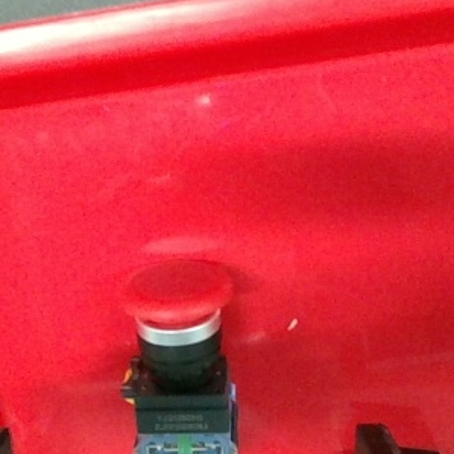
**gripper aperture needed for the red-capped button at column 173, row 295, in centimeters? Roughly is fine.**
about 4 cm

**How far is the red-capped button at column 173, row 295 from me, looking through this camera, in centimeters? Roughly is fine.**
about 19 cm

